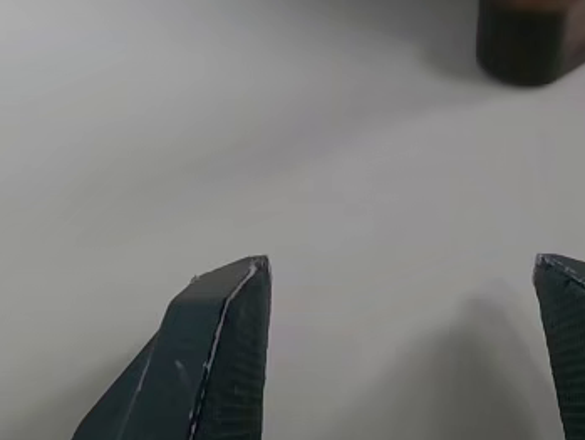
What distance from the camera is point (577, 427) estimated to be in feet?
0.289

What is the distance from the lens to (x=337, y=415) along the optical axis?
4.01 inches

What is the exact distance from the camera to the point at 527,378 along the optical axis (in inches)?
3.97

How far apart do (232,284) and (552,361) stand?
5.1 centimetres

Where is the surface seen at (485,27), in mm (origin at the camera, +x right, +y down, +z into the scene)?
(46, -46, 156)

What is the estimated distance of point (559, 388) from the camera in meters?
0.097

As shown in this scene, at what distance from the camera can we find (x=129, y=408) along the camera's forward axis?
67 mm

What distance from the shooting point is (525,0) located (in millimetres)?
146

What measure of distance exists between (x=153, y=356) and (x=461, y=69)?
120 millimetres

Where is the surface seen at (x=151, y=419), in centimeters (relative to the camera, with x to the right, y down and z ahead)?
(-1.4, 1.9, 6.5)

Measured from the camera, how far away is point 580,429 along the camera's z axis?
0.086m

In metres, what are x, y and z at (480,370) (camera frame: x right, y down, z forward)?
(0.030, 0.024, 0.104)

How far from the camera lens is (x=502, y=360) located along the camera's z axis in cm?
10.4

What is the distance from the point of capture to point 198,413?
65 millimetres
